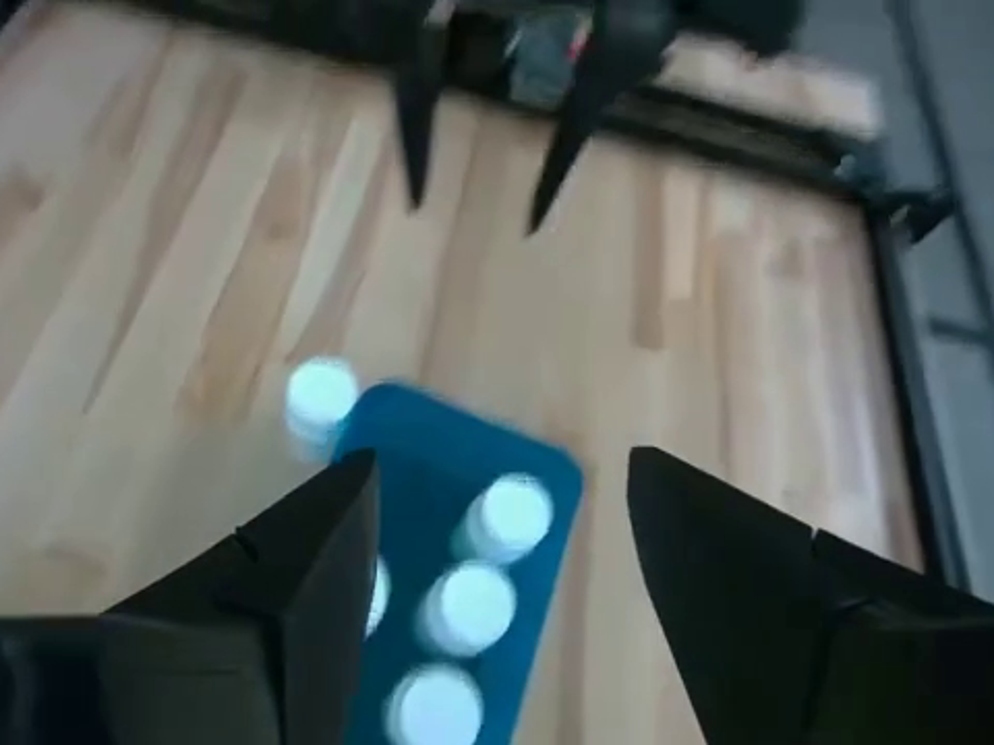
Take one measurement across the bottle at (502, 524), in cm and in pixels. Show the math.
Physical span ≈ 3.6 cm
Edge pixels: (476, 498), (529, 551)
Apparent span = √((529 - 476)² + (551 - 498)²) = 75 px
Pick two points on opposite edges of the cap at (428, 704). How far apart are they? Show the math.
Physical span ≈ 4.1 cm
Edge pixels: (388, 704), (481, 704)
Apparent span = 481 - 388 = 93 px
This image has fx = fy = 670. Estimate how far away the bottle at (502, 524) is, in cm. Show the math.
Depth = focal length × physical span / apparent span = 670 × 3.6 / 75 = 32.2 cm
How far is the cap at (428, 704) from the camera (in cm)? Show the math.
Depth = focal length × physical span / apparent span = 670 × 4.1 / 93 = 29.5 cm
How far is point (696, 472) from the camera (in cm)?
9.2
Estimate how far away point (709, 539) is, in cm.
7.8
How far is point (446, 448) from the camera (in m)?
0.396
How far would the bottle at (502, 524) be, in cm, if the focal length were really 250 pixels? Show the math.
Depth = focal length × physical span / apparent span = 250 × 3.6 / 75 = 12.0 cm
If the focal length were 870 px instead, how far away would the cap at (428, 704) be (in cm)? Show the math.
Depth = focal length × physical span / apparent span = 870 × 4.1 / 93 = 38.4 cm
